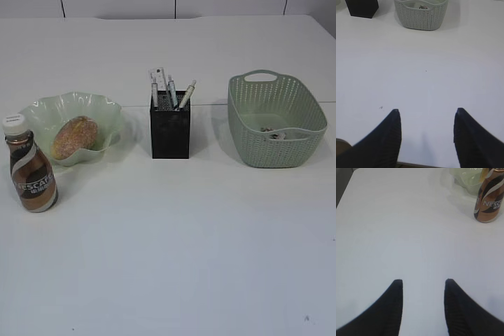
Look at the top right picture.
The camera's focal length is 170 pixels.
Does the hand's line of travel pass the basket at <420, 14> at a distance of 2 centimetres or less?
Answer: nope
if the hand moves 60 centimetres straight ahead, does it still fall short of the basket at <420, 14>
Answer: nope
